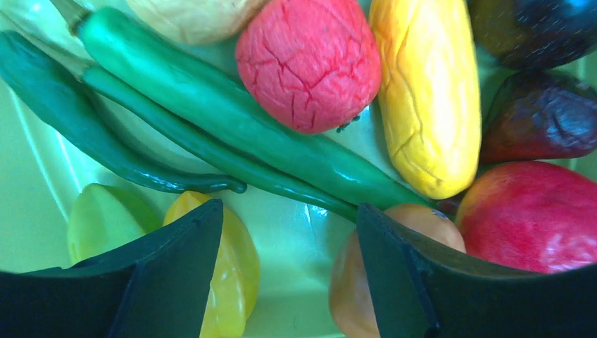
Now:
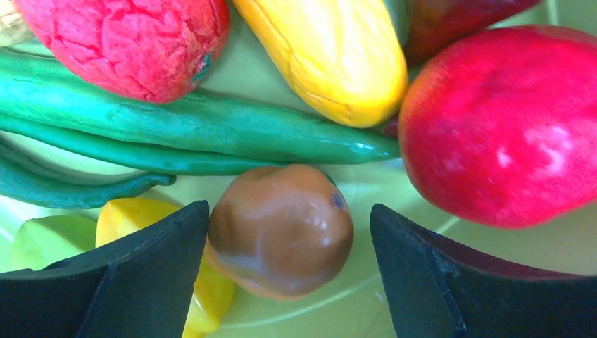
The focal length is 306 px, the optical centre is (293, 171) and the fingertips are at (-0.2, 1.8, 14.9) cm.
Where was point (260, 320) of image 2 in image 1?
out of view
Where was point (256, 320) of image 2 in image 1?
out of view
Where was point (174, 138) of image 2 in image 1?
[278, 157]
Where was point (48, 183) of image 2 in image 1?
[134, 156]
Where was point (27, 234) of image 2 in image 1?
[92, 196]
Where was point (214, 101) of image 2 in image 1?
[323, 141]
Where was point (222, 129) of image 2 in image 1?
[323, 163]
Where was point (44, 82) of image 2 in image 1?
[193, 77]
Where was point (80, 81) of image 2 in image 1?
[228, 88]
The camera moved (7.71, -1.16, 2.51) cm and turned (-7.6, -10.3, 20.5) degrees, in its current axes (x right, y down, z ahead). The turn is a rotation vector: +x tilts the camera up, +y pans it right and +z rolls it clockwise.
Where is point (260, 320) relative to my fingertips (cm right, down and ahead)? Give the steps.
Match in image 1: out of view, so can't triangulate
Depth ≈ 19.2 cm
Right of the camera = (x − centre x) × depth ÷ focal length = (260 − 293) × 19.2 ÷ 306 = -2.1 cm
Down from the camera = (y − centre y) × depth ÷ focal length = (320 − 171) × 19.2 ÷ 306 = 9.3 cm
From the fingertips = (right, down, depth) − fingertips = (-2.1, 9.3, 19.2) − (-0.2, 1.8, 14.9) = (-1.9, 7.5, 4.3) cm
Between the fingers? no
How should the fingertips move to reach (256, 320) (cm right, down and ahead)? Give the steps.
Match in image 1: out of view, so can't triangulate
Depth ≈ 19.2 cm
Right of the camera = (x − centre x) × depth ÷ focal length = (256 − 293) × 19.2 ÷ 306 = -2.3 cm
Down from the camera = (y − centre y) × depth ÷ focal length = (320 − 171) × 19.2 ÷ 306 = 9.3 cm
From the fingertips = (right, down, depth) − fingertips = (-2.3, 9.3, 19.2) − (-0.2, 1.8, 14.9) = (-2.1, 7.5, 4.3) cm
Between the fingers? no
